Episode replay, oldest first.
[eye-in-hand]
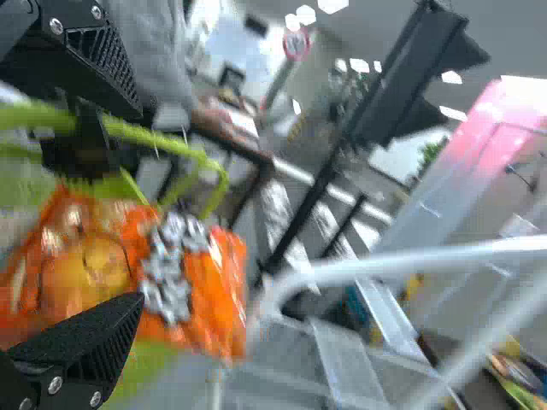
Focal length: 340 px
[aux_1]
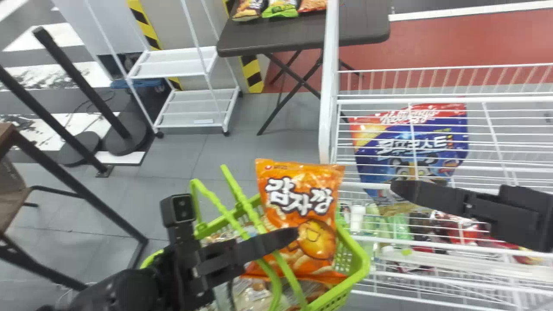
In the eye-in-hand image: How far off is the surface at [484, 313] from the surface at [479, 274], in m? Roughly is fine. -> 0.2 metres
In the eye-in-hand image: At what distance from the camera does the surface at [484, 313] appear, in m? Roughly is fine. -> 1.5 metres
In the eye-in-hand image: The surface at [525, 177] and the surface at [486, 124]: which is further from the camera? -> the surface at [486, 124]
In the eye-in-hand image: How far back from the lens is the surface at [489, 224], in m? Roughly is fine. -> 1.7 metres
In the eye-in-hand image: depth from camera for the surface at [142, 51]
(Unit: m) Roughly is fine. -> 1.1 metres
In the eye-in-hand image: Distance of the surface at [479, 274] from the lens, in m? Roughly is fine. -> 1.5 metres
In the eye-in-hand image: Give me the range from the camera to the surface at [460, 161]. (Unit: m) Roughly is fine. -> 1.8 metres
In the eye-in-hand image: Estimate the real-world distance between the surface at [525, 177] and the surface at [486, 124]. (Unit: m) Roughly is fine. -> 0.4 metres
